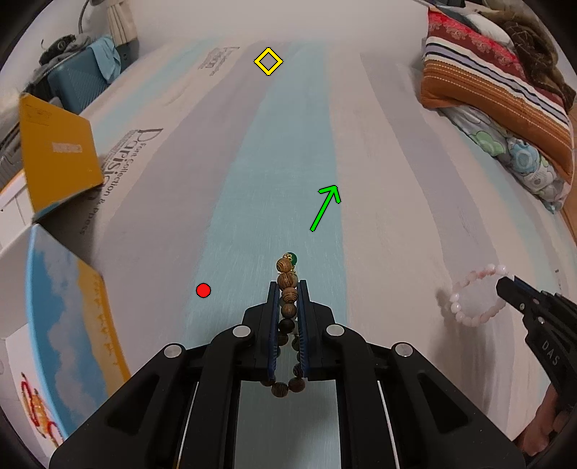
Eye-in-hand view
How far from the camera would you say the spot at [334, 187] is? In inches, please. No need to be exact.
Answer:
11 inches
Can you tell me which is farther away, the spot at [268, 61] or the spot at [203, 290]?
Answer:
the spot at [268, 61]
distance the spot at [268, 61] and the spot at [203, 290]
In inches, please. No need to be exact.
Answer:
29 inches
